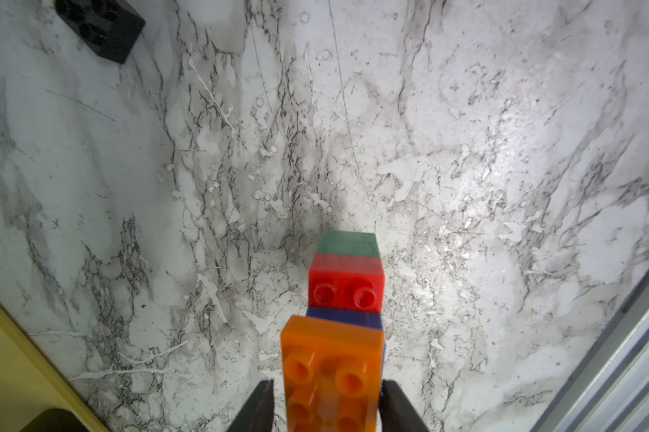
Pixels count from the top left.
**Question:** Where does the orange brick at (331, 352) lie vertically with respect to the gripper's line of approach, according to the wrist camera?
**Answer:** Offset is 0.025 m up.

